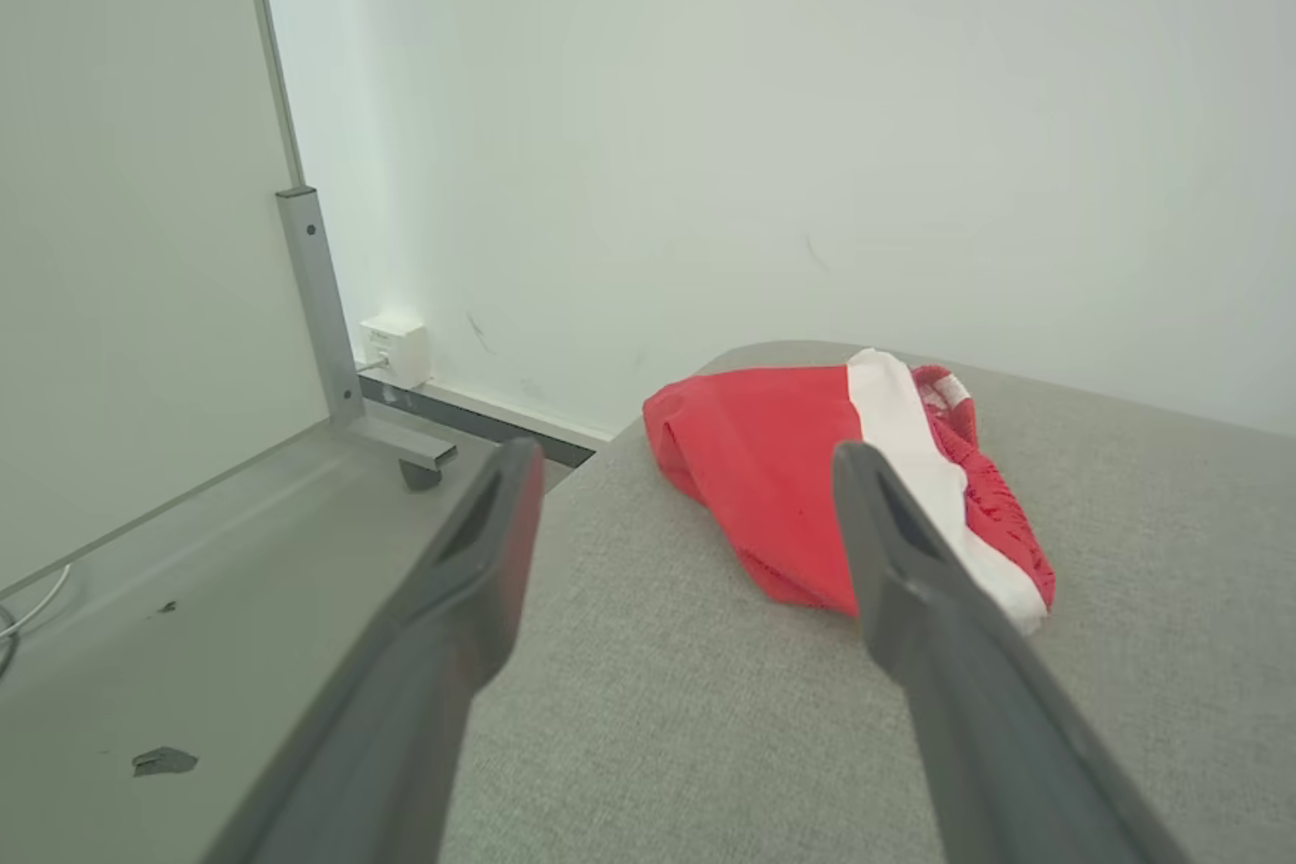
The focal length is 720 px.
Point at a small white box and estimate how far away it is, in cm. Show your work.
Pixel: (397, 334)
Opposite edges: (391, 316), (406, 387)
Size in the image = sqrt((406 - 391)^2 + (387 - 316)^2) = 73 px
True size ≈ 10.4 cm
Distance from the camera = focal length * true size / size in the image = 720 * 10.4 / 73 = 102.6 cm
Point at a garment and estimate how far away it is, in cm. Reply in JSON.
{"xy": [745, 428], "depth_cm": 36.6}
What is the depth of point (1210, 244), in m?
0.56
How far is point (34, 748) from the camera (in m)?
0.61
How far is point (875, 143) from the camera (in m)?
0.65
